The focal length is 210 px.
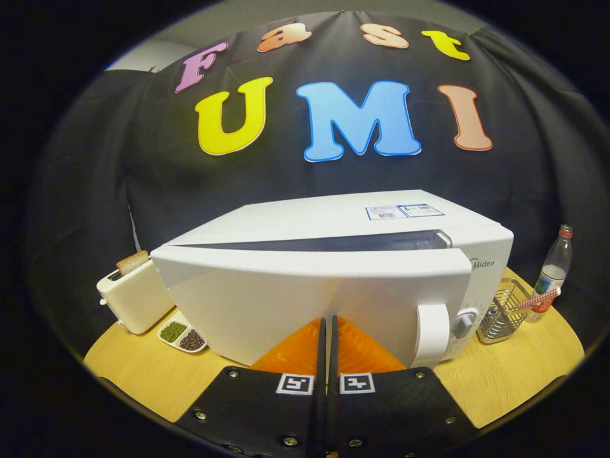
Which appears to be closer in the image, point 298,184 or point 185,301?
point 185,301

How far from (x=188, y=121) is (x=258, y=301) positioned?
79.2cm

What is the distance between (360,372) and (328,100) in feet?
2.156

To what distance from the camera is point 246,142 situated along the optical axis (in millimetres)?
579

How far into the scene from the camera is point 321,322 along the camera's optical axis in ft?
0.414

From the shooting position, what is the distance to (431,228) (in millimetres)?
140

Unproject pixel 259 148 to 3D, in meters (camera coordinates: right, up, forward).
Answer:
(-0.143, 0.277, 0.577)

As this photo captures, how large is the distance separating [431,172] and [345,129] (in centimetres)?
27.8

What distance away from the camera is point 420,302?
10.7cm

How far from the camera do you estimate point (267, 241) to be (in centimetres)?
16.9

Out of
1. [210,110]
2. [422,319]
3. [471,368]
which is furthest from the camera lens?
[210,110]

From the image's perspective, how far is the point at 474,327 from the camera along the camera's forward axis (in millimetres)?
141

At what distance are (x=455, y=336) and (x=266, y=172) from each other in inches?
24.16

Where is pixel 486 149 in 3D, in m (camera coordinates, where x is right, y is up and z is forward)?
(0.541, 0.295, 0.409)

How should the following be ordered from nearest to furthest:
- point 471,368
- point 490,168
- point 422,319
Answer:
point 422,319 → point 471,368 → point 490,168

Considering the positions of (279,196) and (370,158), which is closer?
(370,158)

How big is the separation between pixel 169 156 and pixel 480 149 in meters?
1.055

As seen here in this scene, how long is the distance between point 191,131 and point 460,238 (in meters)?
0.819

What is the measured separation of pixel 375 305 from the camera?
4.61 inches

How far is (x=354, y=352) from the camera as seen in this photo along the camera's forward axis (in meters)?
0.089

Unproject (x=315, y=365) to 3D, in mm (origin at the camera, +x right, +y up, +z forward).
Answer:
(2, -75, 79)

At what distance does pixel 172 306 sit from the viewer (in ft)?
1.494

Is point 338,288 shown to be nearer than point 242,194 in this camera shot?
Yes
